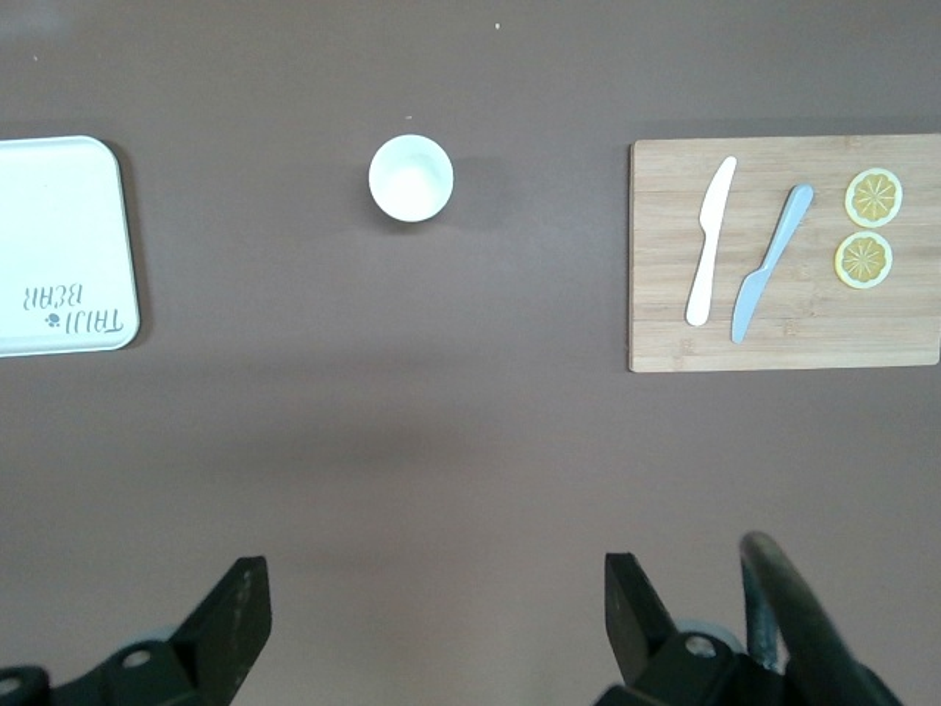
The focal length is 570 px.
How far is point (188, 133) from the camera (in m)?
0.58
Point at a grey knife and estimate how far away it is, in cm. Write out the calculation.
Pixel: (802, 194)
Opposite edges: (732, 331), (805, 185)
Apparent size = √((805 - 732)² + (331 - 185)²) = 163 px
Physical size ≈ 16.2 cm
Distance = focal length · physical size / apparent size = 570 · 16.2 / 163 = 56.7 cm
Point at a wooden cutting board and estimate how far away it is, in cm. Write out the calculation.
Pixel: (815, 322)
Opposite edges: (782, 138), (786, 368)
Apparent size = √((786 - 782)² + (368 - 138)²) = 230 px
Physical size ≈ 23.5 cm
Distance = focal length · physical size / apparent size = 570 · 23.5 / 230 = 58.2 cm
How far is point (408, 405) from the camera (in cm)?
61.7
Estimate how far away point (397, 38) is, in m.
0.57
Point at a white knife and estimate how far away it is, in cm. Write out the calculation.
Pixel: (716, 194)
Opposite edges: (693, 325), (723, 160)
Apparent size = √((723 - 693)² + (325 - 160)²) = 168 px
Physical size ≈ 16.9 cm
Distance = focal length · physical size / apparent size = 570 · 16.9 / 168 = 57.3 cm
